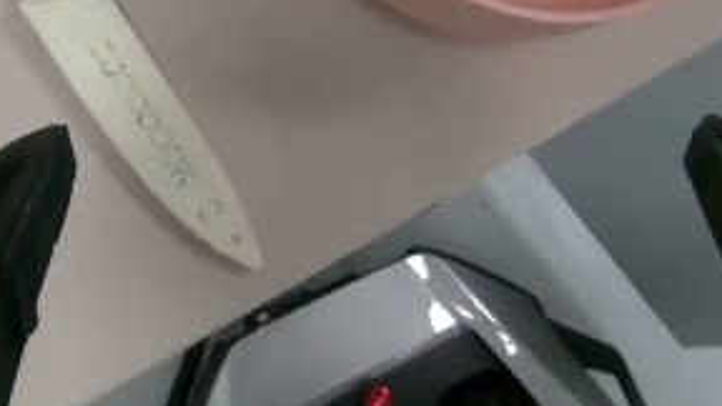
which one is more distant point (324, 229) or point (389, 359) Given point (324, 229) and point (389, 359), the farther one from the lens is point (389, 359).
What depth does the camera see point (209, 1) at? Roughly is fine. From the viewpoint of this photo, point (209, 1) is 29 cm away.
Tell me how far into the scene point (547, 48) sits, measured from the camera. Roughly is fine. Point (547, 48) lies at roughly 33 cm from the camera.
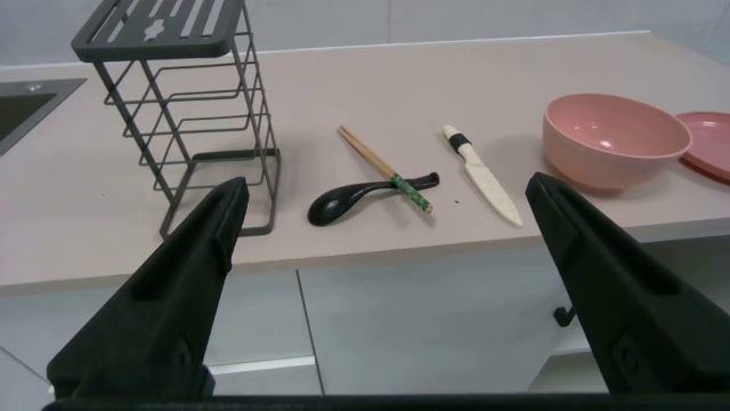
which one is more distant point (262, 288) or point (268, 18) Given point (262, 288) and point (268, 18), the farther one from the lens is point (268, 18).
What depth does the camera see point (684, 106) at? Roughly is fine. From the viewpoint of this photo, point (684, 106) is 61 cm away.
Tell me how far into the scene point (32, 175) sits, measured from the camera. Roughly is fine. Point (32, 175) lies at roughly 49 cm from the camera.
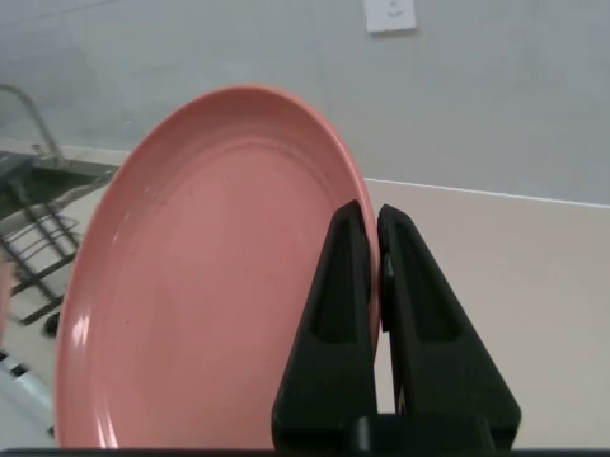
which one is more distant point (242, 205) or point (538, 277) Given point (242, 205) and point (538, 277), the farther one from the lens is point (538, 277).
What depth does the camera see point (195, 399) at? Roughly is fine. From the viewpoint of this photo, point (195, 399) is 16 cm away.
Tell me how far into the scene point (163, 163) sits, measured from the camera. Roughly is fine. Point (163, 163) lies at roughly 19 cm from the camera.
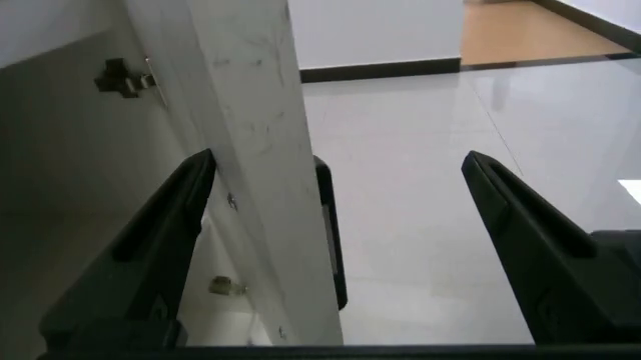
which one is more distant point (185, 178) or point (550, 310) Given point (185, 178) and point (550, 310), the farther one from the lens is point (185, 178).
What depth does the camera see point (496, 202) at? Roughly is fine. From the viewpoint of this photo, point (496, 202) is 10 cm away.
